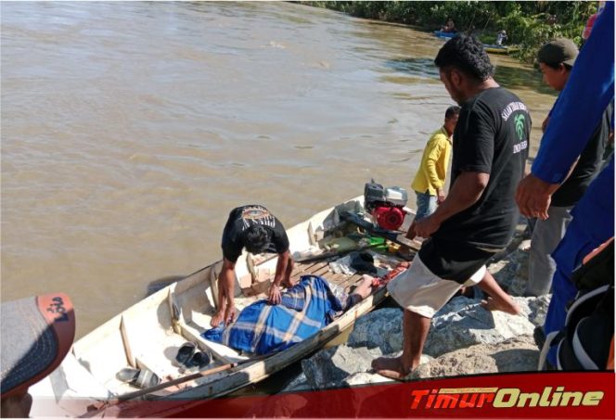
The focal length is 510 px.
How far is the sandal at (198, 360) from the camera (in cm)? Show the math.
Edge pixels: (183, 362), (210, 362)
Real size ≈ 24.3 cm
Size in the image = 210 − 183 = 27 px
Distance from the camera = focal length × real size ÷ size in the image = 510 × 24.3 ÷ 27 = 459.0 cm
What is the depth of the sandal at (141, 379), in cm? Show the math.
Edge pixels: (115, 376), (160, 379)
Real size ≈ 37.5 cm
Size in the image = √((160 − 115)² + (379 − 376)²) = 45 px
Distance from the camera = focal length × real size ÷ size in the image = 510 × 37.5 ÷ 45 = 425.0 cm
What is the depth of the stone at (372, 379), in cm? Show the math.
Edge pixels: (345, 384), (394, 380)
Real size ≈ 30.0 cm
Size in the image = √((394 − 345)² + (384 − 380)²) = 49 px
Distance from the camera = focal length × real size ÷ size in the image = 510 × 30.0 ÷ 49 = 312.2 cm
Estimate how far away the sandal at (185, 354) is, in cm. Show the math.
Edge pixels: (192, 342), (178, 363)
Real size ≈ 22.3 cm
Size in the image = √((192 − 178)² + (363 − 342)²) = 25 px
Distance from the camera = focal length × real size ÷ size in the image = 510 × 22.3 ÷ 25 = 454.9 cm
